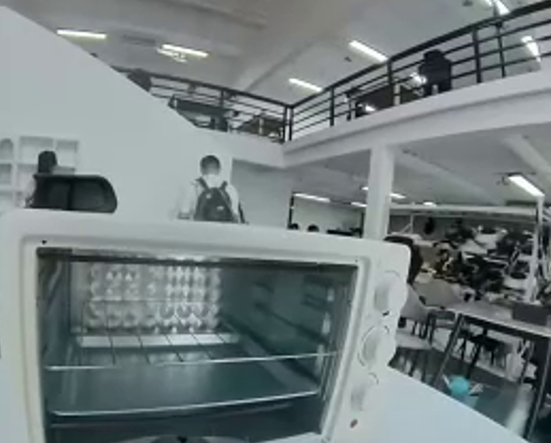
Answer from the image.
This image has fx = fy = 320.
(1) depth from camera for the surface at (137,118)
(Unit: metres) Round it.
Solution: 3.79
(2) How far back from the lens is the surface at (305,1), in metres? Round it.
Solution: 6.39
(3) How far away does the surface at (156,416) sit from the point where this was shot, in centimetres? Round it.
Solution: 27
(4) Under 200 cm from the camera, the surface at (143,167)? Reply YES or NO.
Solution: NO
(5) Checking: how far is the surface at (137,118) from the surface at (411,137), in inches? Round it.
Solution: 137
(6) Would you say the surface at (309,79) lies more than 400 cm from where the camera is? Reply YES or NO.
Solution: YES
